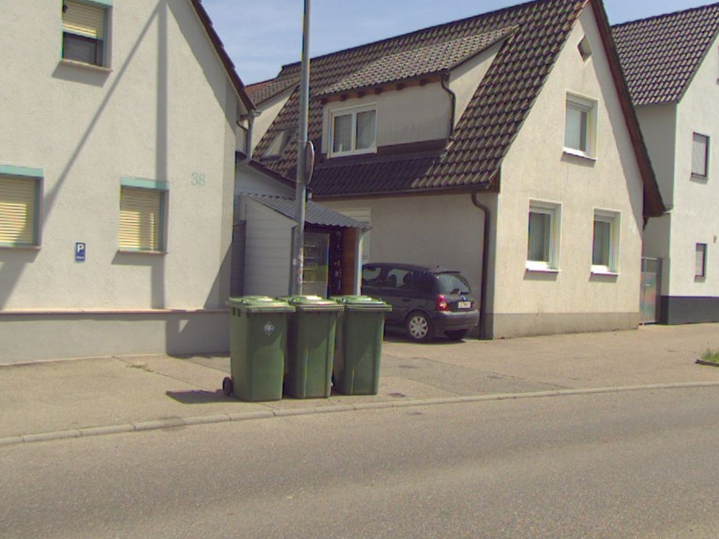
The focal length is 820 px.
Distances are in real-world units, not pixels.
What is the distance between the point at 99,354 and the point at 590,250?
13729mm

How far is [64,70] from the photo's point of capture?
33.7 ft

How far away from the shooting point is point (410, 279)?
15.5m

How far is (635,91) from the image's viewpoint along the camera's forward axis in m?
23.7

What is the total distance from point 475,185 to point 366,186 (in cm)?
271

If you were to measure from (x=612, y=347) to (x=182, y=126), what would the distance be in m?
8.18

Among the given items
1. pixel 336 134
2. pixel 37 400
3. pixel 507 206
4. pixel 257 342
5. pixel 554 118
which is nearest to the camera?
pixel 37 400

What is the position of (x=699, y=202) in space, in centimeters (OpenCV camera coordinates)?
(977, -187, 2473)

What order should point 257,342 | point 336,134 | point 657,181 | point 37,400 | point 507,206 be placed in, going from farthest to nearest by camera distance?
1. point 657,181
2. point 336,134
3. point 507,206
4. point 257,342
5. point 37,400

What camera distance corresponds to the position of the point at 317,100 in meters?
23.2

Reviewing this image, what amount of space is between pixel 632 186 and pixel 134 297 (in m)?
14.3

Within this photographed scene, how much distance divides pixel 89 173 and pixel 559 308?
11800 mm

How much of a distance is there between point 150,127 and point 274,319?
13.3 ft

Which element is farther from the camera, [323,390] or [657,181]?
[657,181]

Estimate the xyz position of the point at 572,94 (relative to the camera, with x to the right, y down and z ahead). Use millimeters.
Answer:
(4816, -3854, 19197)

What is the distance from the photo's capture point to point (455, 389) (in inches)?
378

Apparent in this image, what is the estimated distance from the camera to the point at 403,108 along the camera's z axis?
62.2ft

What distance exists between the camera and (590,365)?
12.1 metres

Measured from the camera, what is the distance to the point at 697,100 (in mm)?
24394

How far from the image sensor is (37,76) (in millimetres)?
10043

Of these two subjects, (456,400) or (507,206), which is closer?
(456,400)

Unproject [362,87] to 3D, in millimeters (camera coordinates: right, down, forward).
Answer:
(45, -4261, 19974)

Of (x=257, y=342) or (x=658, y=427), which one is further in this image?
(x=257, y=342)
